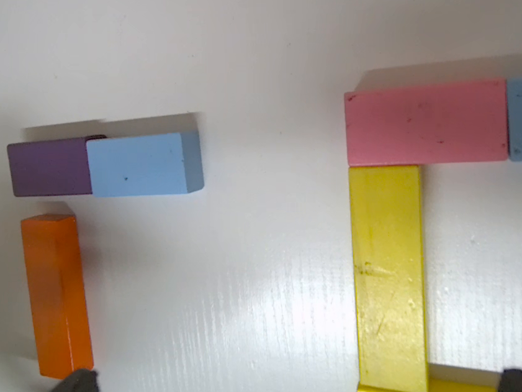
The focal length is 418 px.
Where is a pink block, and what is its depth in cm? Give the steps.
Location: (424, 122)
Endpoints: (346, 126), (507, 119)
Span in the image = √((507 - 346)² + (126 - 119)²) = 161 px
Actual span ≈ 5.9 cm
Distance = focal length × actual span / span in the image = 418 × 5.9 / 161 = 15.3 cm
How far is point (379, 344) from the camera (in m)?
0.179
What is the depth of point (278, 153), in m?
0.198
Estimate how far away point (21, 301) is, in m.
0.264
